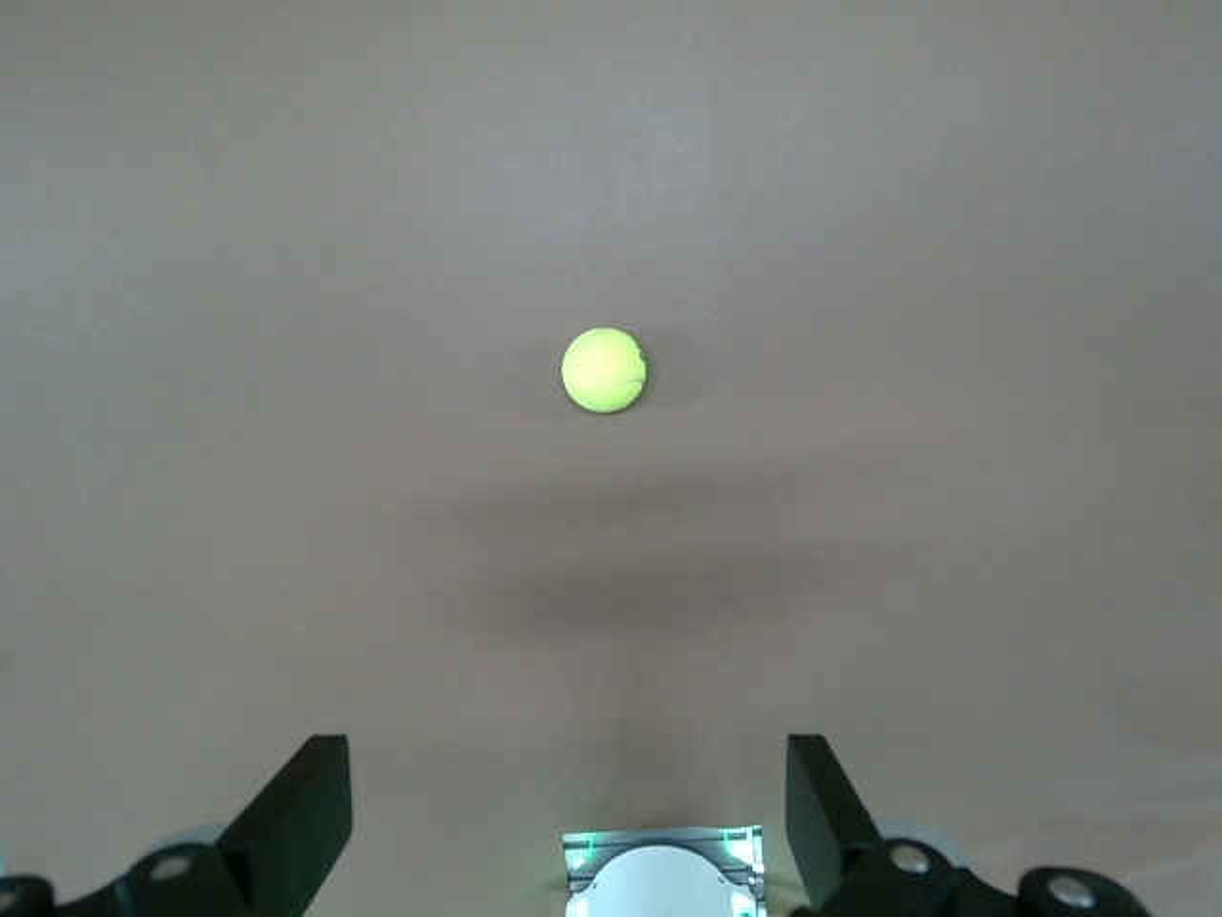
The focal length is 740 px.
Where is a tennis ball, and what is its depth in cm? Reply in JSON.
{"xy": [604, 369], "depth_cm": 57.4}
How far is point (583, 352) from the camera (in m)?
0.58
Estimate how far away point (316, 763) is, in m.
0.14
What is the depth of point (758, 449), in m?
0.62
